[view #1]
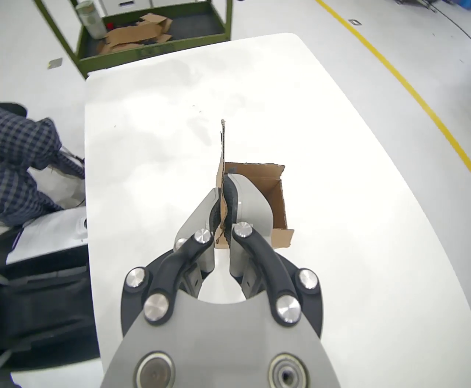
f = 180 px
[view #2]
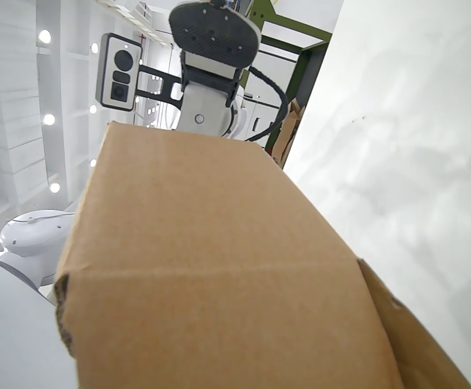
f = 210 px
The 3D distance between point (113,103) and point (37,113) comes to 464 cm.
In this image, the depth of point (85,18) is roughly 351 cm.
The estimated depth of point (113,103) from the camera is 20 cm.
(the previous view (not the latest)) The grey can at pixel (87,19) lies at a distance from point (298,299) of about 111 cm.
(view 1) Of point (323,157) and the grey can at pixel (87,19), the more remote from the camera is the grey can at pixel (87,19).
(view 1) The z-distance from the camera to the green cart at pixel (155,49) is 68 cm.
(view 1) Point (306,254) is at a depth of 29 cm.
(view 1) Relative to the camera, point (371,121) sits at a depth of 115 cm.
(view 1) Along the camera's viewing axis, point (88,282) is 55 cm out.
